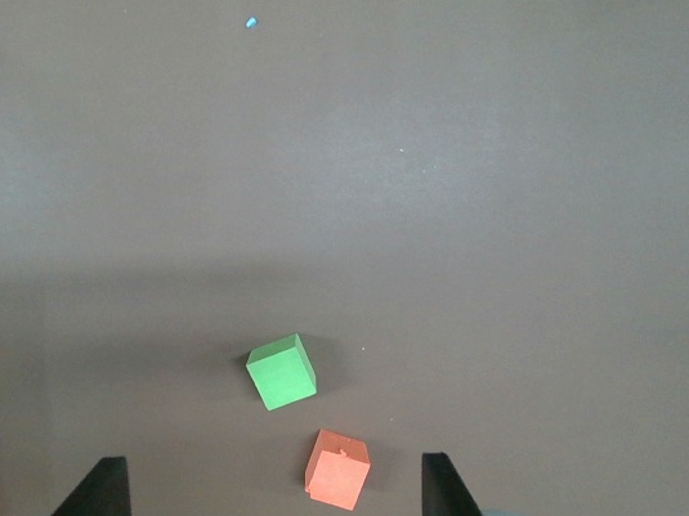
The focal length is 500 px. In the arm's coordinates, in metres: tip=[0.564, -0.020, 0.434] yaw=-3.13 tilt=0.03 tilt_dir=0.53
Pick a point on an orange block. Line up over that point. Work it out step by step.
Orange block: pixel (339, 461)
Going straight down, the gripper lands at: (305, 282)
Offset right in the image: about 0.037 m
Offset up in the image: about -0.200 m
Image right, in the arm's axes = (cos(yaw), sin(yaw)) = (cos(-3.13), sin(-3.13)) = (-1.000, -0.012)
Image up, in the arm's axes = (-sin(yaw), cos(yaw)) = (0.012, -1.000)
Move = offset right * image right + offset up * image up = 0.037 * (-1.000, -0.012) + (-0.200) * (0.012, -1.000) = (-0.039, 0.200) m
Target = tip + move = (0.564, -0.020) + (-0.039, 0.200) = (0.525, 0.180) m
Length of the move = sqrt((-0.039)^2 + 0.200^2) = 0.204 m
Lined up before moving (within 0.02 m)? 0.204 >= 0.02, so no
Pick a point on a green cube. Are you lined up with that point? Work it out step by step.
Green cube: pixel (278, 367)
Going straight down, the gripper lands at: (305, 282)
Offset right in the image: about -0.030 m
Offset up in the image: about -0.087 m
Image right, in the arm's axes = (cos(yaw), sin(yaw)) = (cos(-3.13), sin(-3.13)) = (-1.000, -0.012)
Image up, in the arm's axes = (-sin(yaw), cos(yaw)) = (0.012, -1.000)
Move = offset right * image right + offset up * image up = -0.030 * (-1.000, -0.012) + (-0.087) * (0.012, -1.000) = (0.029, 0.087) m
Target = tip + move = (0.564, -0.020) + (0.029, 0.087) = (0.593, 0.067) m
Length of the move = sqrt(0.029^2 + 0.087^2) = 0.092 m
Lined up (within 0.02 m)? 0.092 >= 0.02, so no
